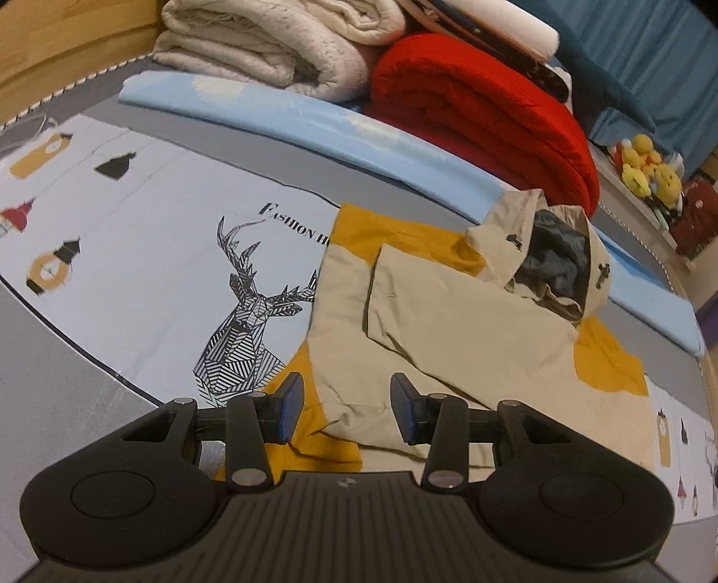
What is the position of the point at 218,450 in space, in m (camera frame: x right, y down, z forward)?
(-0.100, 0.116, 0.222)

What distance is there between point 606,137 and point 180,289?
6.609ft

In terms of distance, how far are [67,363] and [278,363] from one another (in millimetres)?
208

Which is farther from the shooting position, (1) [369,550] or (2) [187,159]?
(2) [187,159]

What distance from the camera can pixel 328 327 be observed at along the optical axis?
31.2 centimetres

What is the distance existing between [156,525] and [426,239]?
1.485ft

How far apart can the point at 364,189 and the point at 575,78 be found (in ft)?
2.23

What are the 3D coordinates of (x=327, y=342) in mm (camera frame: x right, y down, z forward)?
(-20, 40, 301)

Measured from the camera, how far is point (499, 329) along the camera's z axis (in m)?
0.38

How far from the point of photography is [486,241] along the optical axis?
0.43m

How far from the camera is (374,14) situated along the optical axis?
1.594ft

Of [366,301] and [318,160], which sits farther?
[318,160]

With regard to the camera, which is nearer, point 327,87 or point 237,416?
point 237,416

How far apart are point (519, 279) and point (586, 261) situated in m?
0.13

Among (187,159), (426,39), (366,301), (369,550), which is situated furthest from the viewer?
(426,39)

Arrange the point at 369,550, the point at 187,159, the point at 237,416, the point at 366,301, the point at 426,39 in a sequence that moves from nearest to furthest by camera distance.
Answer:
the point at 369,550 < the point at 237,416 < the point at 366,301 < the point at 187,159 < the point at 426,39

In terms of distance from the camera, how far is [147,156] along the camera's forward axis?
1.325 ft

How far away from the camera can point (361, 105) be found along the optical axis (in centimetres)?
62.4

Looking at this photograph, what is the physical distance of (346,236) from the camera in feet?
1.27

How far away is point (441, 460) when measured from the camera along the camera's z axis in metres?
0.07

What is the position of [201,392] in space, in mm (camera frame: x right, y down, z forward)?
(-126, 79, 256)

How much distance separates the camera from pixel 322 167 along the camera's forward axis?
0.51 metres

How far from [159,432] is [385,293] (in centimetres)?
29.5
